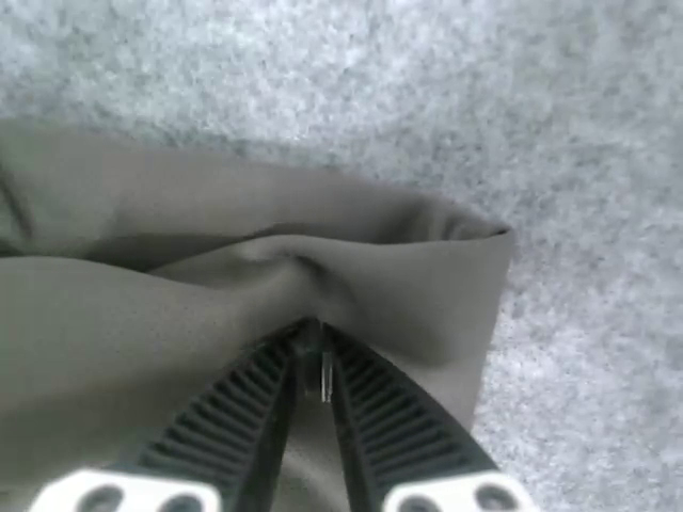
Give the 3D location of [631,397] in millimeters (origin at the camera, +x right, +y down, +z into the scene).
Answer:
(78, 39, 135)

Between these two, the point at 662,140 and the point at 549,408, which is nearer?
the point at 662,140

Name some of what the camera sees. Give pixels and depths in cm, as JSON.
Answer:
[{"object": "olive shirt", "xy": [161, 277], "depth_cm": 11.9}]

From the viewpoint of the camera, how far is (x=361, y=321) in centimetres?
12.3

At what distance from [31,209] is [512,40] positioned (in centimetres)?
11.8

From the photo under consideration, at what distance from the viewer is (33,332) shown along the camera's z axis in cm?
12.4

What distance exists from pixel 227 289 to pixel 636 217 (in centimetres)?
10.2

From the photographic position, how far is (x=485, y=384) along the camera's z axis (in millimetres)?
137

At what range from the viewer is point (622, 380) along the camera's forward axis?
133 mm

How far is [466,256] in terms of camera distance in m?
0.111

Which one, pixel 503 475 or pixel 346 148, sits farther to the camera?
pixel 346 148

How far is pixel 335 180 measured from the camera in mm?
114

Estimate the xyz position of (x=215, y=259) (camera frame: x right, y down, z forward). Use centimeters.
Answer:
(-3.4, 0.1, 11.9)

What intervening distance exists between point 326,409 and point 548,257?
7.1 centimetres

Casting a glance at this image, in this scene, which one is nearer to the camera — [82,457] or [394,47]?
[394,47]

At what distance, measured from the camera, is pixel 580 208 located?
0.118 meters

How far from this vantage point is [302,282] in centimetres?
12.0

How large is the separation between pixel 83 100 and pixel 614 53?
12.4cm
